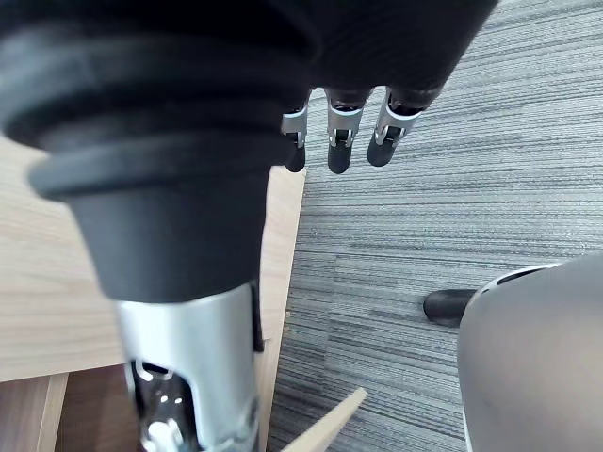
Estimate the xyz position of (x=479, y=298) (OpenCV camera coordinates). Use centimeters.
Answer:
(10.9, 3.6, 16.6)

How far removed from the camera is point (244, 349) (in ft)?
0.214

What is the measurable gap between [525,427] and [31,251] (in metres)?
0.372

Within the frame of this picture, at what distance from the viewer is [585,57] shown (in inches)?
20.36

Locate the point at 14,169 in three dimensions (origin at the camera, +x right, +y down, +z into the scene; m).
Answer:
(-0.244, -0.059, 0.243)

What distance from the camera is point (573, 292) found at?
0.404ft

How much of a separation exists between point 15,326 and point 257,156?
12.64 inches

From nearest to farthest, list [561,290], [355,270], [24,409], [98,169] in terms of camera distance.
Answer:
[98,169] → [561,290] → [24,409] → [355,270]

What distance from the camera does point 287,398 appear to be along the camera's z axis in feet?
2.177

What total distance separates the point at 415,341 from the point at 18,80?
0.640m

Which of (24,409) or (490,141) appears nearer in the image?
(24,409)

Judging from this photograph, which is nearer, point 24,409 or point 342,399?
point 24,409

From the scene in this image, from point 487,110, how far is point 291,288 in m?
0.583

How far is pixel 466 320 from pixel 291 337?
57.6cm

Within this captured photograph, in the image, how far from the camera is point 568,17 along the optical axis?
21.32 inches

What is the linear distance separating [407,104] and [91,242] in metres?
0.122

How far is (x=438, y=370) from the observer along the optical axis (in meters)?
0.538

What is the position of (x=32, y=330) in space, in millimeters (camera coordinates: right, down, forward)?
(-243, 86, 259)

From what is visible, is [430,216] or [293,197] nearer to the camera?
[430,216]

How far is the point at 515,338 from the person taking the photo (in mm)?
130

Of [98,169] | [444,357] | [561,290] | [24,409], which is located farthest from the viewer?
[444,357]

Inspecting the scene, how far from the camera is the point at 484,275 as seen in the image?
0.533 metres

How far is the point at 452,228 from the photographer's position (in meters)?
0.575
